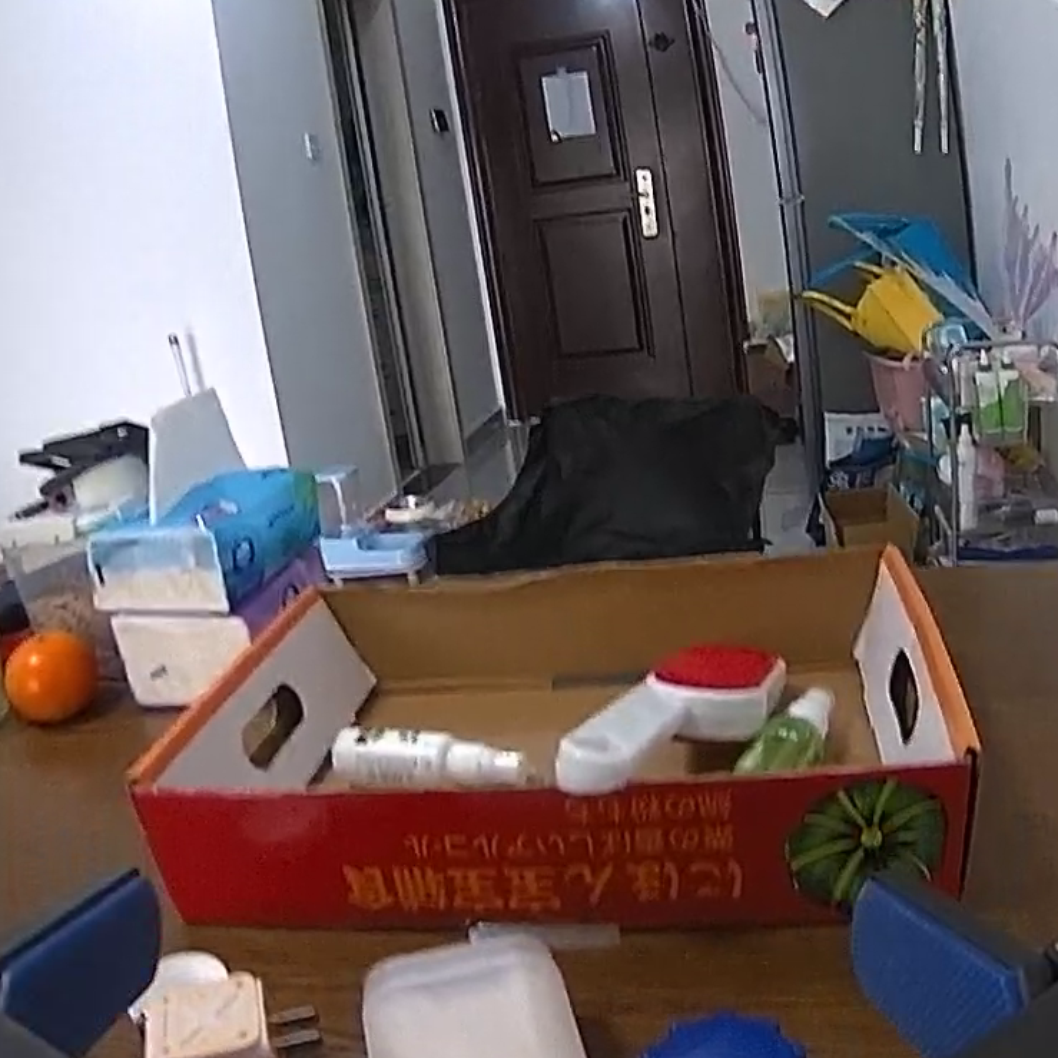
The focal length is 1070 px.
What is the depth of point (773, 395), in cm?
432.1
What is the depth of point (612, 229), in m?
4.619
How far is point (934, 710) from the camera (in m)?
0.401
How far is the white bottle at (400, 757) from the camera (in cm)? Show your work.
Physical size ≈ 9.6 cm
Endpoints: (332, 755), (524, 763)
Size in the image = √((524 - 332)² + (763 - 755)²) = 192 px
Distance from the camera = focal length × physical size / size in the image = 1070 × 9.6 / 192 = 53.5 cm
